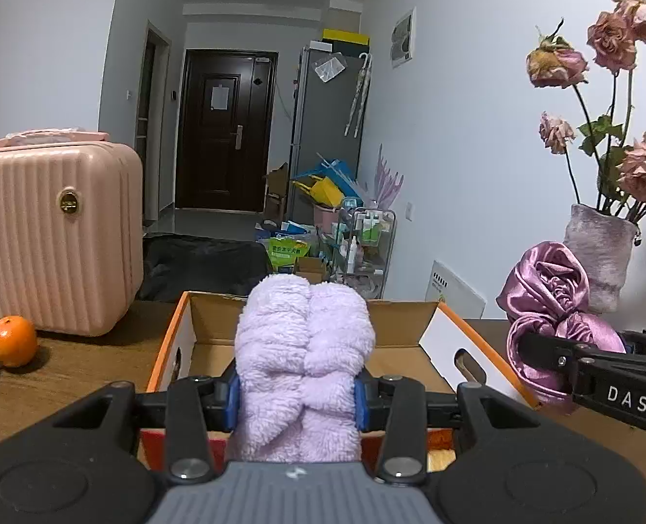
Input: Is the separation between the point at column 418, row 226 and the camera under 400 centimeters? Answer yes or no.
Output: Yes.
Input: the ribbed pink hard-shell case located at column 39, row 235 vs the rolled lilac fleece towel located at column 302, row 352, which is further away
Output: The ribbed pink hard-shell case.
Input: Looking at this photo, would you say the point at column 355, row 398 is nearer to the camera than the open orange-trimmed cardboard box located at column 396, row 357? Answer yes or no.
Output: Yes.
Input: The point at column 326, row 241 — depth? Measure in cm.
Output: 257.2 centimeters.
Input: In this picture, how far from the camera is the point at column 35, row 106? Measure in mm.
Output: 1933 millimeters.
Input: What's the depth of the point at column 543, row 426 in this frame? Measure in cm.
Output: 6.9 centimeters.
